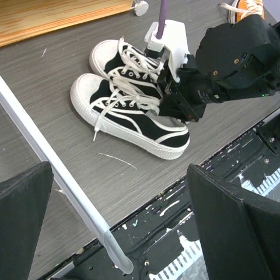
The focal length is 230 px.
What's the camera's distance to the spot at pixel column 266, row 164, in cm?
~53.1 cm
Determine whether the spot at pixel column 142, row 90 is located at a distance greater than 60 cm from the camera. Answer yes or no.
no
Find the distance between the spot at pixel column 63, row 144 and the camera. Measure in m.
~0.416 m
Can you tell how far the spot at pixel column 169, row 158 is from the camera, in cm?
~44.9 cm
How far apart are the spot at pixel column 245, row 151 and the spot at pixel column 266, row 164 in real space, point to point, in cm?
~5.5 cm
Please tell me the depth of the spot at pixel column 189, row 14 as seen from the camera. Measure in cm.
~62.4 cm
